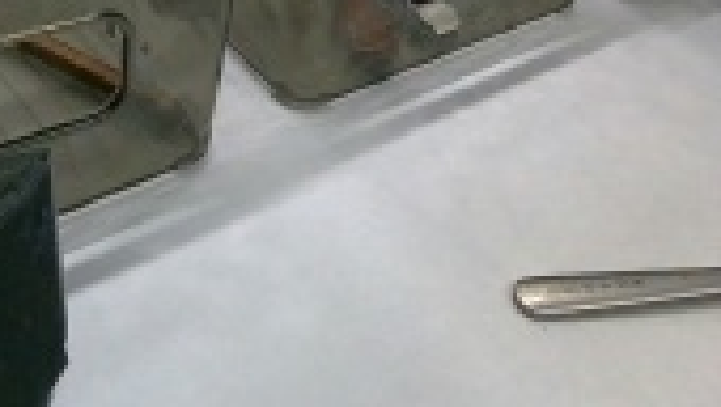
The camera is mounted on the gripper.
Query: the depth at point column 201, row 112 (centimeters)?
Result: Approximately 25.0cm.
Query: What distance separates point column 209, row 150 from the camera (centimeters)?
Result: The camera is 26.8cm from point column 209, row 150.
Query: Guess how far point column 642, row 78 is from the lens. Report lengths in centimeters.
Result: Around 34.8cm.
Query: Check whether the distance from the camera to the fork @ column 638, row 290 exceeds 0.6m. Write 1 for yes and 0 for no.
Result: 0
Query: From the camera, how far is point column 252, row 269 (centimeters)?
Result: Close to 24.1cm.
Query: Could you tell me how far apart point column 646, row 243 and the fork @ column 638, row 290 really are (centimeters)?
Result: Just about 2.3cm.
